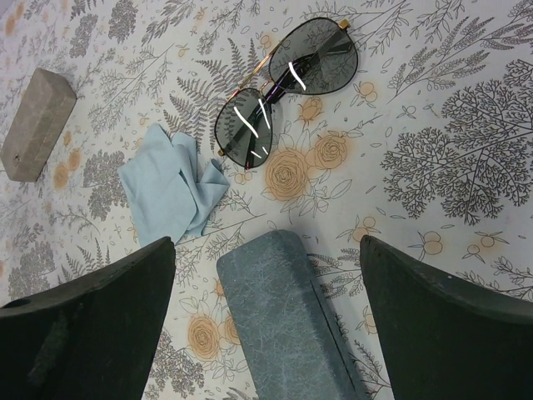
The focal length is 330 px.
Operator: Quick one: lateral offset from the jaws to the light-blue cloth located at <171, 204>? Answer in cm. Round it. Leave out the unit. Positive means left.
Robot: 10
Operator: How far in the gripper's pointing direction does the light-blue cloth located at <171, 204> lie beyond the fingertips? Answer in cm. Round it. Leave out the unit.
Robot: 13
